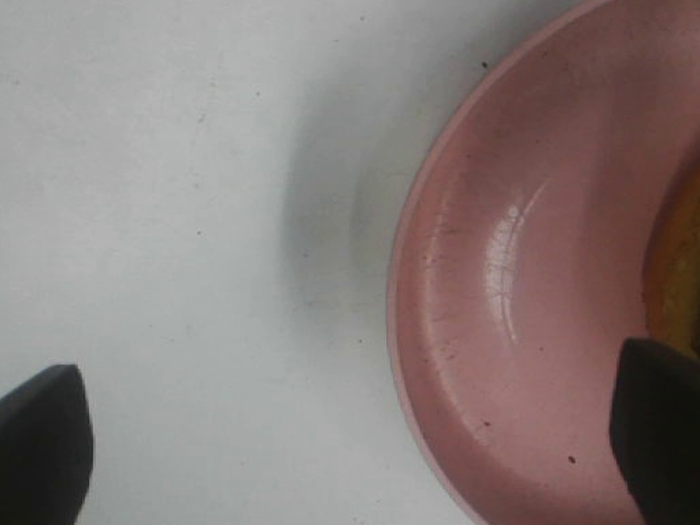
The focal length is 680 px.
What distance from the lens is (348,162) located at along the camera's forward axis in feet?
0.728

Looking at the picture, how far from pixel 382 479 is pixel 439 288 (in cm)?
7.4

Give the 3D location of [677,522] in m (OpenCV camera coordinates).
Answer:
(0.047, 0.037, 0.102)

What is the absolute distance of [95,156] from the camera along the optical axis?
0.216 m

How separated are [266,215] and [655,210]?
129mm

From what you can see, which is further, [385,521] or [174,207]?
[385,521]

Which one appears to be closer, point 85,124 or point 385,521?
point 85,124

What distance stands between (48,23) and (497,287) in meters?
0.166

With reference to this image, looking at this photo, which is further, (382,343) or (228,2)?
(382,343)

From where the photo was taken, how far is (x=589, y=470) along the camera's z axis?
0.247 metres

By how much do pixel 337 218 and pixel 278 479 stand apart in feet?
0.318

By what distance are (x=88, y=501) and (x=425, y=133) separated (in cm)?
17.3

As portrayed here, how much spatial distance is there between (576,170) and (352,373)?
10.2cm

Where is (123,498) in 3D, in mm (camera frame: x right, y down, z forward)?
(-80, 83, 247)

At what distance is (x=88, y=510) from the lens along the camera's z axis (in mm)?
248

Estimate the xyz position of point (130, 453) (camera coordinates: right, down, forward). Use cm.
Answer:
(-7.6, 6.6, 24.3)

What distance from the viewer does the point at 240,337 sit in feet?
0.771

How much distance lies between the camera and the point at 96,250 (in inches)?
8.80

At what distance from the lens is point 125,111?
213mm

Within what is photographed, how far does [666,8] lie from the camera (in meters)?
0.200

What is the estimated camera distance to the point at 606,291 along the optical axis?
0.238 m
